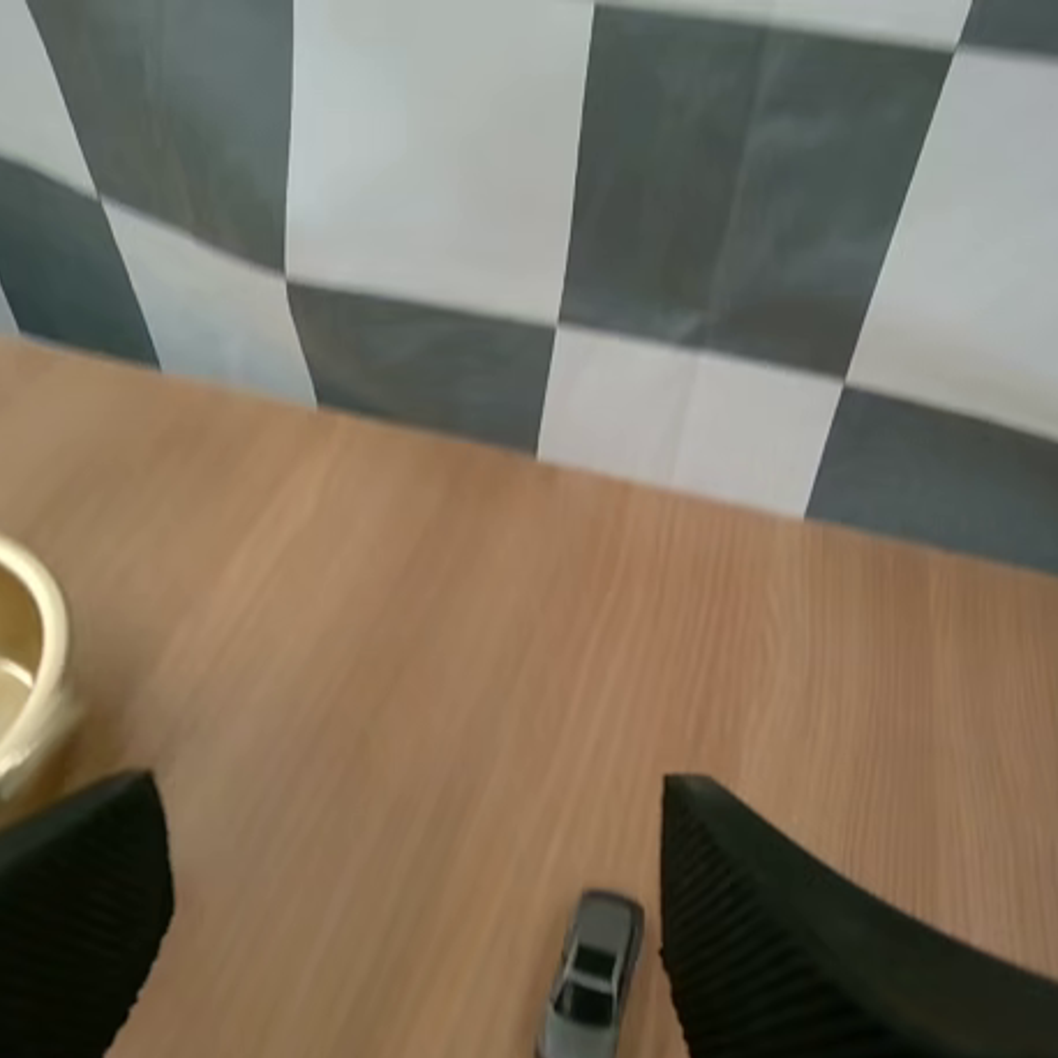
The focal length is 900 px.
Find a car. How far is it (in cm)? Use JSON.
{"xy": [578, 1038], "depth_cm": 30.1}
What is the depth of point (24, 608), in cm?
36.8
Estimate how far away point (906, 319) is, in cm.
43.0
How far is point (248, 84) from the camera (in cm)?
46.6
